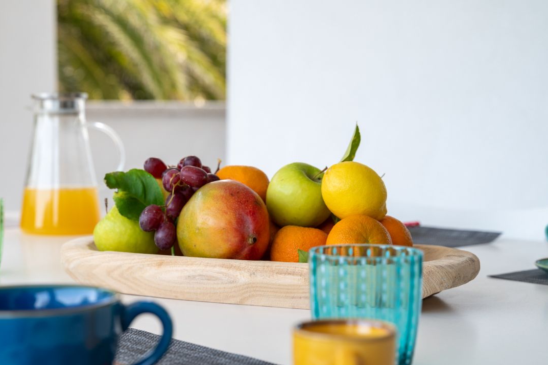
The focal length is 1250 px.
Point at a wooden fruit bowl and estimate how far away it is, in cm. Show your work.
Location: (234, 276)
Endpoints: (68, 273), (473, 276)
Apparent span = sqrt((473 - 68)^2 + (276 - 273)^2) = 405 px
True span ≈ 39.5 cm
Distance = focal length * true span / apparent span = 1250 * 39.5 / 405 = 121.9 cm
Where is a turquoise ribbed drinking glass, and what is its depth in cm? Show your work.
Location: (369, 288)
Endpoints: (309, 251), (419, 318)
Apparent span = sqrt((419 - 309)^2 + (318 - 251)^2) = 129 px
True span ≈ 9.6 cm
Distance = focal length * true span / apparent span = 1250 * 9.6 / 129 = 93.0 cm
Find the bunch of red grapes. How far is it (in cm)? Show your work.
Location: (176, 198)
Endpoints: (153, 242), (191, 156)
Apparent span = sqrt((191 - 153)^2 + (242 - 156)^2) = 94 px
True span ≈ 9.4 cm
Distance = focal length * true span / apparent span = 1250 * 9.4 / 94 = 125.0 cm
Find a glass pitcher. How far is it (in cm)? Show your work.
Location: (63, 168)
Endpoints: (58, 233), (67, 94)
Apparent span = sqrt((67 - 58)^2 + (233 - 94)^2) = 139 px
True span ≈ 19.6 cm
Distance = focal length * true span / apparent span = 1250 * 19.6 / 139 = 176.3 cm
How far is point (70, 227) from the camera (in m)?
1.745
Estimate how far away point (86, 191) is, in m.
1.748
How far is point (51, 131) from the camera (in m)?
1.758
